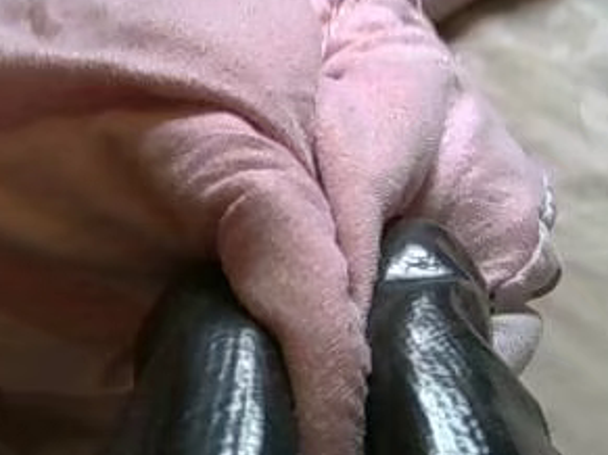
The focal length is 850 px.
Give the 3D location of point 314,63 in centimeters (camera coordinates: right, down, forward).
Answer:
(0.1, -2.1, 10.8)

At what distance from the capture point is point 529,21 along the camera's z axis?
394 mm

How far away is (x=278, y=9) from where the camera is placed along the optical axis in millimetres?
114

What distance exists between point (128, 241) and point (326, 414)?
34mm

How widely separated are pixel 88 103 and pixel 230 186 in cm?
2.5

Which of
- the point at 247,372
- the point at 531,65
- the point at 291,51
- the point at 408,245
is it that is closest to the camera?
the point at 247,372

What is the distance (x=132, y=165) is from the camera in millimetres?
83

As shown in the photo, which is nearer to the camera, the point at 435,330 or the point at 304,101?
the point at 435,330

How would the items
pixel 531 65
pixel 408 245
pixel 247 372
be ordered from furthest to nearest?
pixel 531 65 > pixel 408 245 > pixel 247 372

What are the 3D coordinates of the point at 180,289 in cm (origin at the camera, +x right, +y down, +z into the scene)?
(-1.2, 0.6, 7.6)

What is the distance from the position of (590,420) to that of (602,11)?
0.788 feet

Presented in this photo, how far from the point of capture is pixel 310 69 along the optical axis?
104 millimetres

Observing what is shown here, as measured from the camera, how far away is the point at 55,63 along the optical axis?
3.55 inches

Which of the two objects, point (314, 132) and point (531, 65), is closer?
point (314, 132)

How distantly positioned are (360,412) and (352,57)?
76mm

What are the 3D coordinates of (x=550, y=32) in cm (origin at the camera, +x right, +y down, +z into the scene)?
(11.2, -9.0, 39.0)

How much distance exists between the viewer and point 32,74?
9.2cm

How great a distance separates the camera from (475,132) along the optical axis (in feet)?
0.387

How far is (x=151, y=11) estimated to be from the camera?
10.2 cm

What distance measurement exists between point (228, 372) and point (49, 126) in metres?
0.045

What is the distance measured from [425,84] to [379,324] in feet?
0.202

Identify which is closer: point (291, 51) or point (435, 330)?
point (435, 330)

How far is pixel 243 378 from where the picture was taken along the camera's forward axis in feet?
0.198
